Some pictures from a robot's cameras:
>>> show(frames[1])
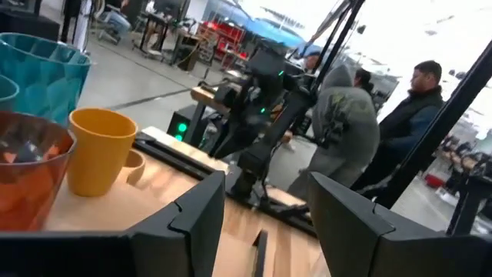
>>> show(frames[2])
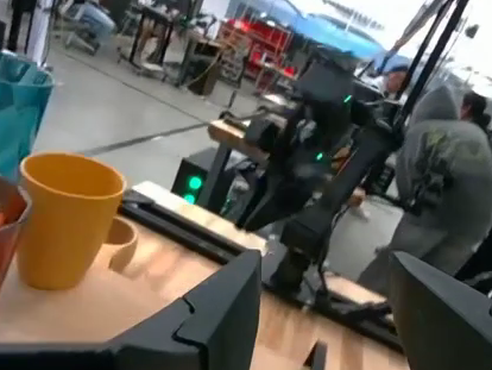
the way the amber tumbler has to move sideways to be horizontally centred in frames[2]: right.
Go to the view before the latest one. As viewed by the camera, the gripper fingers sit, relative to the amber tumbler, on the right.
